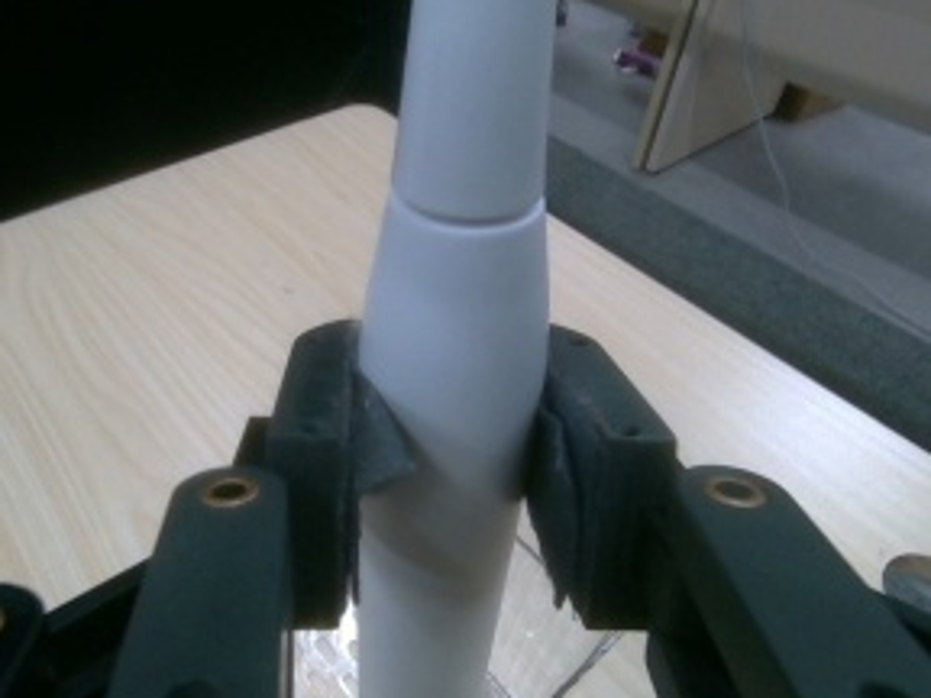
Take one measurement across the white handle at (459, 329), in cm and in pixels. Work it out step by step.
True size ≈ 2.3 cm
Endpoints: (363, 327), (547, 331)
Apparent size = sqrt((547 - 363)^2 + (331 - 327)^2) = 184 px
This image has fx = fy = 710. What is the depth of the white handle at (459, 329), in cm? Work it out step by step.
Distance from the camera = focal length * true size / apparent size = 710 * 2.3 / 184 = 8.9 cm
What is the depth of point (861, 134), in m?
1.869
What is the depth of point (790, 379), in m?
0.414
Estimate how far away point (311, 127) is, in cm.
61.6
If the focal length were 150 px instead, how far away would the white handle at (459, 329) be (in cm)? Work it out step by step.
Distance from the camera = focal length * true size / apparent size = 150 * 2.3 / 184 = 1.9 cm
